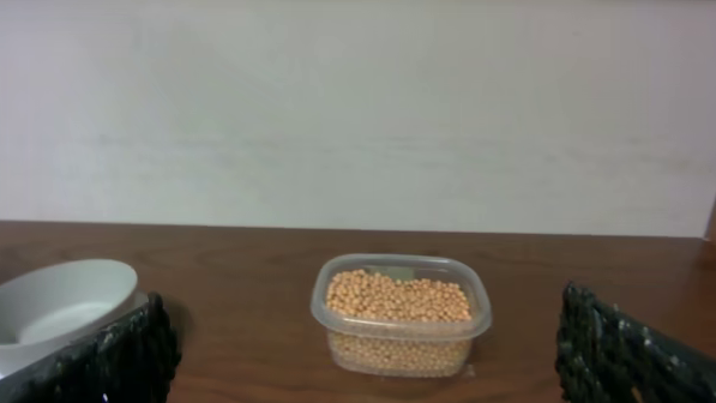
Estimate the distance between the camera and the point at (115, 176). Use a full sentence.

From the lens, the point at (115, 176) is about 0.621 metres away.

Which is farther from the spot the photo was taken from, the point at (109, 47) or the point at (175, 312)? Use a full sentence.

Looking at the point at (109, 47) and the point at (175, 312), the one further back is the point at (109, 47).

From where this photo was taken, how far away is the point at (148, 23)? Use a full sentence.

The point at (148, 23) is at a depth of 0.545 metres.

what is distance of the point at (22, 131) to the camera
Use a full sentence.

Seen from the camera, the point at (22, 131) lies at a depth of 0.598 metres.

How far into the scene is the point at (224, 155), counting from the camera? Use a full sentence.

The picture puts the point at (224, 155) at a depth of 0.608 metres.

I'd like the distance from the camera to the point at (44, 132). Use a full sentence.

The distance between the camera and the point at (44, 132) comes out to 0.598 metres.

